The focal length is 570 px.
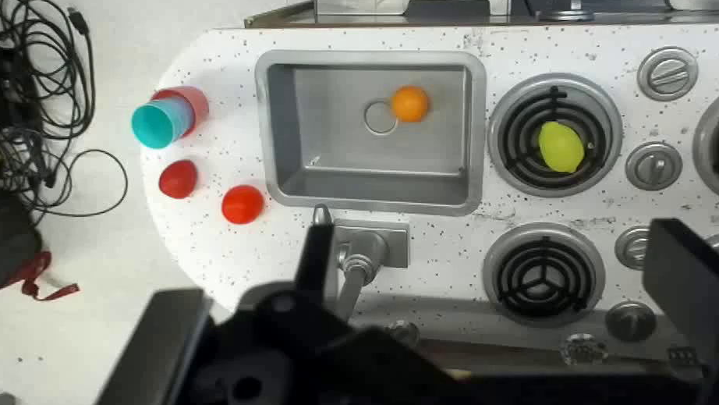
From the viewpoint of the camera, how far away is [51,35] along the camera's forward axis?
4.271ft

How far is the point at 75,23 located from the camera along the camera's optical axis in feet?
4.182

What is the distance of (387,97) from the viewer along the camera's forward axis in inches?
26.66

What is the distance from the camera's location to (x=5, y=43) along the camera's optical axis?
1.327 metres

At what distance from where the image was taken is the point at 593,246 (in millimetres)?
622

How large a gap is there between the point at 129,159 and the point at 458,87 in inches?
39.05

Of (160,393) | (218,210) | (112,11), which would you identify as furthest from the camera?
(112,11)

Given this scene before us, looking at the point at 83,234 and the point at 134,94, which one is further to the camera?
the point at 83,234

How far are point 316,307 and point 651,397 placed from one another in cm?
6.1

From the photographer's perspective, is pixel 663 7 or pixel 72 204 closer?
pixel 663 7

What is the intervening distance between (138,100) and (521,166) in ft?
3.320

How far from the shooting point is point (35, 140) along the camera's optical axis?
1404 millimetres

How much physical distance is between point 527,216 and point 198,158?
39.2 cm

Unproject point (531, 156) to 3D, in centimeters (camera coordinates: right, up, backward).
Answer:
(17.9, 4.8, -58.3)

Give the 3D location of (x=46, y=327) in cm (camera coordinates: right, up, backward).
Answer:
(-87.9, -35.0, -169.1)

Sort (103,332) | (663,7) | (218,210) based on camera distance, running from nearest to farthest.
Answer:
(663,7), (218,210), (103,332)

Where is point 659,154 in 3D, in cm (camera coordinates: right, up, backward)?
(30.6, 4.9, -56.4)

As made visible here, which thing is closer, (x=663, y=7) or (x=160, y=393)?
(x=160, y=393)

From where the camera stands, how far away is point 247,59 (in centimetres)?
63.3

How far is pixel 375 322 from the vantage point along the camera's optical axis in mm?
718

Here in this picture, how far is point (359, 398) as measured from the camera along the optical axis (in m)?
0.087

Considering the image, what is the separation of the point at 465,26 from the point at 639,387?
20.33 inches

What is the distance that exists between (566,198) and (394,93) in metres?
0.231
